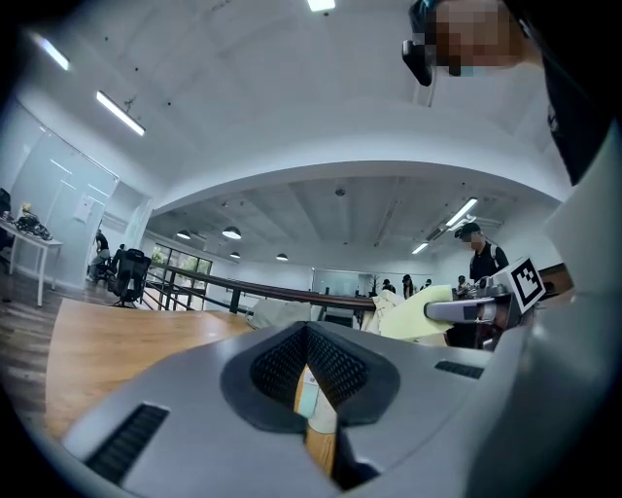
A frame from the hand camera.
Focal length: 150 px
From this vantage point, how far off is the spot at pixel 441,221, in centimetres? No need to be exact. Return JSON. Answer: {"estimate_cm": 359}
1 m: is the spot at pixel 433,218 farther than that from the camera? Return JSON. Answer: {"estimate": true}
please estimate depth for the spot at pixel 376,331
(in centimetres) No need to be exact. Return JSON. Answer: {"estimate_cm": 74}
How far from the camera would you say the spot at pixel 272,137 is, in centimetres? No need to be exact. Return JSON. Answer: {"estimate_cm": 174}
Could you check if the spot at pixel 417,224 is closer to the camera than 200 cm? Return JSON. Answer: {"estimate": false}
